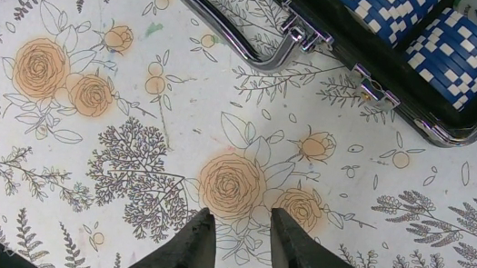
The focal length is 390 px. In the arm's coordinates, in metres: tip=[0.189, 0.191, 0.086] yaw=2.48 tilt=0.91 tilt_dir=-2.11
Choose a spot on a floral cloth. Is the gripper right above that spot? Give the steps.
Floral cloth: pixel (60, 104)
Going straight down, the gripper lands at: (267, 203)
Error right in the image ≈ -0.133 m
Error up in the image ≈ 0.063 m
Image right, in the arm's axes = (cos(yaw), sin(yaw)) = (cos(2.48), sin(2.48)) = (-0.789, 0.614)
Image up, in the arm's axes = (-sin(yaw), cos(yaw)) = (-0.614, -0.789)
Move = error right × image right + error up × image up = -0.133 × (-0.789, 0.614) + 0.063 × (-0.614, -0.789) = (0.066, -0.131) m
New position = tip + move = (0.189, 0.191) + (0.066, -0.131) = (0.255, 0.060) m
Distance to move = √(0.066² + (-0.131)²) = 0.147 m
Lined up (within 0.02 m)? 0.147 ≥ 0.02, so no
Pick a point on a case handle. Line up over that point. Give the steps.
Case handle: pixel (301, 36)
Going straight down, the gripper lands at: (267, 203)
Error right in the image ≈ 0.021 m
Error up in the image ≈ 0.085 m
Image right, in the arm's axes = (cos(yaw), sin(yaw)) = (cos(2.48), sin(2.48)) = (-0.789, 0.614)
Image up, in the arm's axes = (-sin(yaw), cos(yaw)) = (-0.614, -0.789)
Move = error right × image right + error up × image up = 0.021 × (-0.789, 0.614) + 0.085 × (-0.614, -0.789) = (-0.069, -0.054) m
New position = tip + move = (0.189, 0.191) + (-0.069, -0.054) = (0.120, 0.137) m
Distance to move = √((-0.069)² + (-0.054)²) = 0.088 m
Lined up before moving (within 0.02 m)? 0.088 ≥ 0.02, so no
